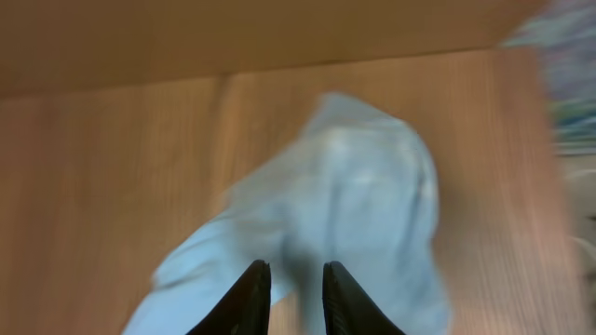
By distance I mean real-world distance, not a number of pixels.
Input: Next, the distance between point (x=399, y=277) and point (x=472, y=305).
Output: 0.083 m or so.
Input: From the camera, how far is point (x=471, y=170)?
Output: Its depth is about 0.364 m.
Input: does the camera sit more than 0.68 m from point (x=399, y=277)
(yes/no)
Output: No.
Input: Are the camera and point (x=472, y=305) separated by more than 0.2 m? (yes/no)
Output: Yes.
